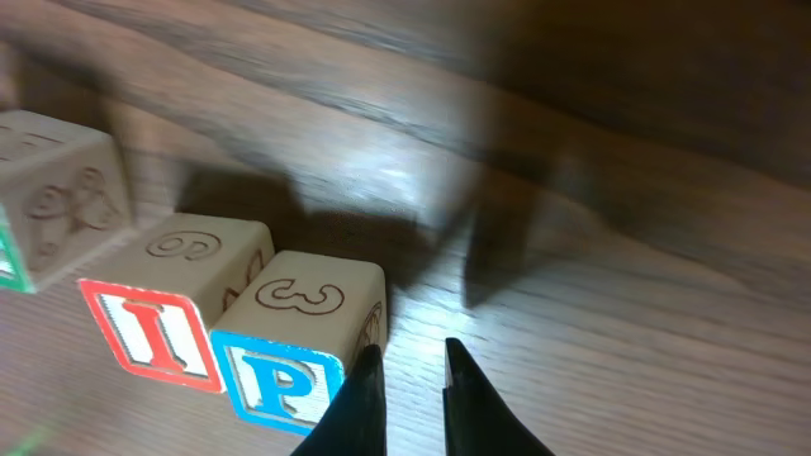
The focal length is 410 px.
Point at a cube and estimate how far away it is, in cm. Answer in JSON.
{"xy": [159, 293], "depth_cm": 8.4}
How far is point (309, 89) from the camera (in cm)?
8.5
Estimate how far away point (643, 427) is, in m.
0.109
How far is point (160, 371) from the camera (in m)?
0.097
